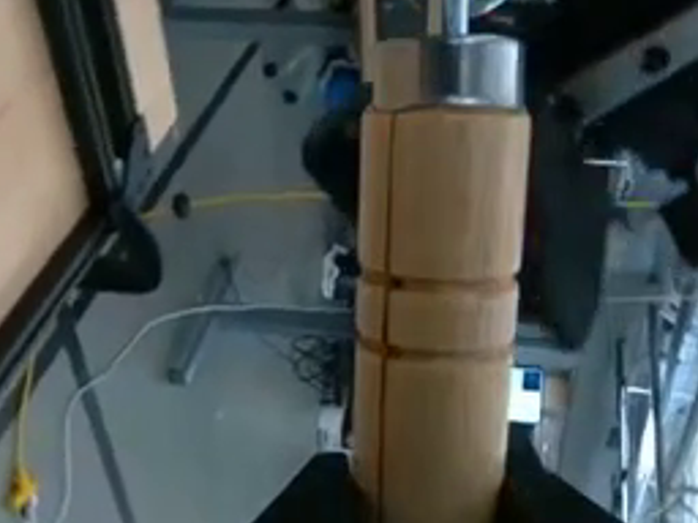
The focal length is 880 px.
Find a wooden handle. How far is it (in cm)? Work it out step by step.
Location: (445, 153)
Edge pixels: (354, 462), (504, 467)
Span in the image = √((504 − 354)² + (467 − 462)²) = 150 px
True span ≈ 1.6 cm
Distance from the camera = focal length × true span / span in the image = 880 × 1.6 / 150 = 9.4 cm
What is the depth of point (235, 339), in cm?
390.6
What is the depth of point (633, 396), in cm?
543.4
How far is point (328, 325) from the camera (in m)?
3.147
